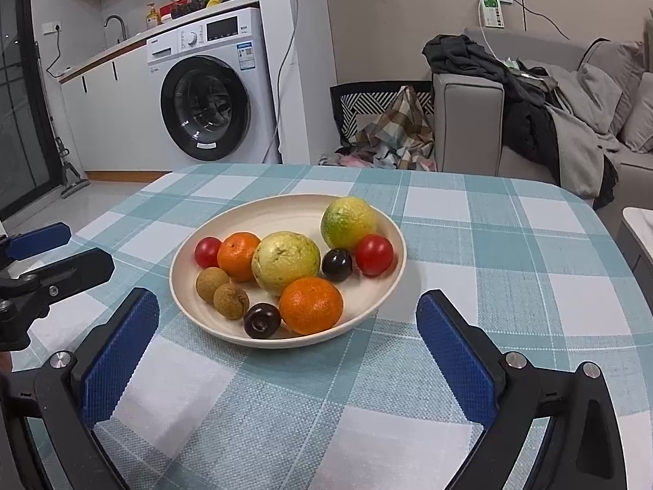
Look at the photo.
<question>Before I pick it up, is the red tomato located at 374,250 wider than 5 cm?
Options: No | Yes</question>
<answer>No</answer>
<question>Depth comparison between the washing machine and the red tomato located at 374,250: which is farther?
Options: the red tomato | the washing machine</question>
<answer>the washing machine</answer>
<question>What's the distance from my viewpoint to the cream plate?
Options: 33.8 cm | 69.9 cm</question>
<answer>33.8 cm</answer>
